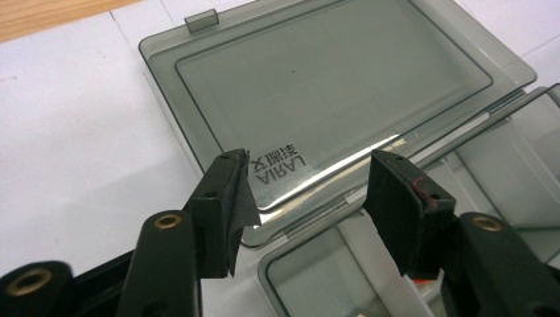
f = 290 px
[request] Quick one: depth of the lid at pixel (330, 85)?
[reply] 18.7 centimeters
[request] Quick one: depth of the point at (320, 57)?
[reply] 19.2 centimeters
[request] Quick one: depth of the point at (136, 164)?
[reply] 15.5 centimeters
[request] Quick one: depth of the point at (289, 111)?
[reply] 17.7 centimeters
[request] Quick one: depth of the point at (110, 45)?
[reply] 17.3 centimeters
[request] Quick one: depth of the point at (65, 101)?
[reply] 16.0 centimeters
